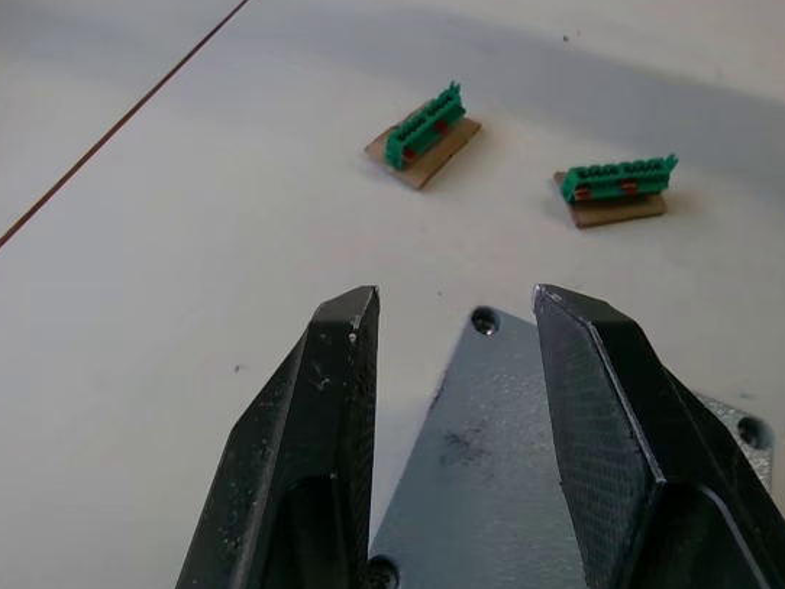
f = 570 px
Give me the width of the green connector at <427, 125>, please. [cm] 1.5 centimetres
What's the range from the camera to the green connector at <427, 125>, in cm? 23.5 centimetres
